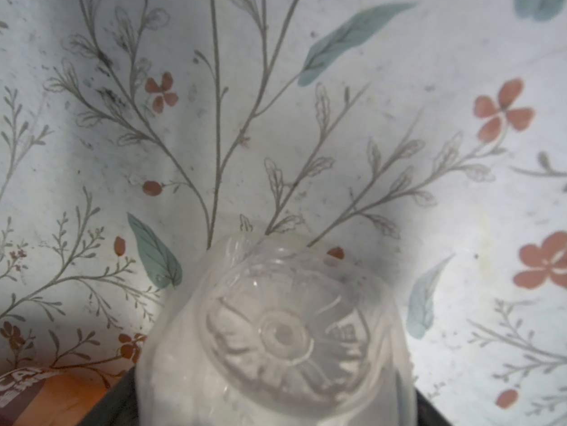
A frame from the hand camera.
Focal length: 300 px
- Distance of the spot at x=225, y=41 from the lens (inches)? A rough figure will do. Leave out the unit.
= 4
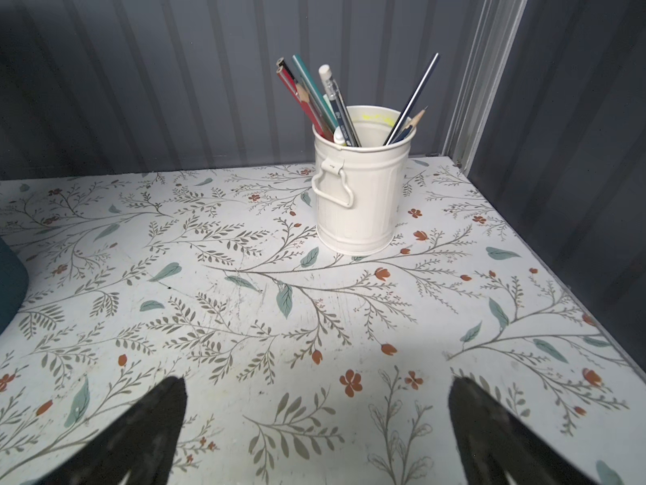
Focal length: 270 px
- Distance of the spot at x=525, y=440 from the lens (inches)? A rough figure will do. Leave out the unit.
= 3
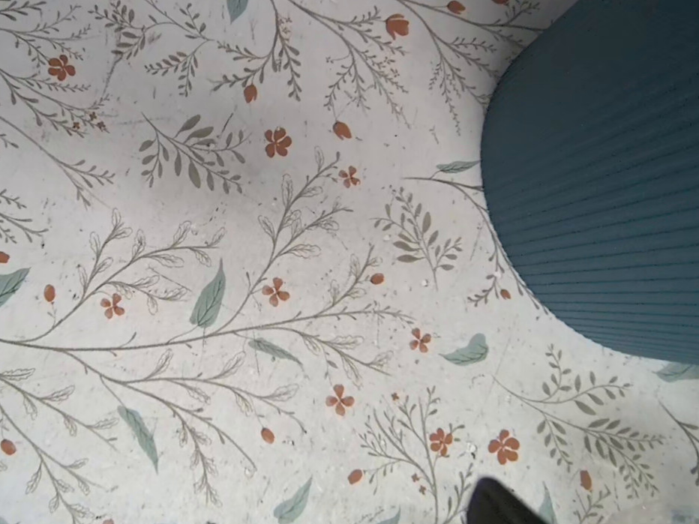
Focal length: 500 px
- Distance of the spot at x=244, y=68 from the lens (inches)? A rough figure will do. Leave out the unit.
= 11
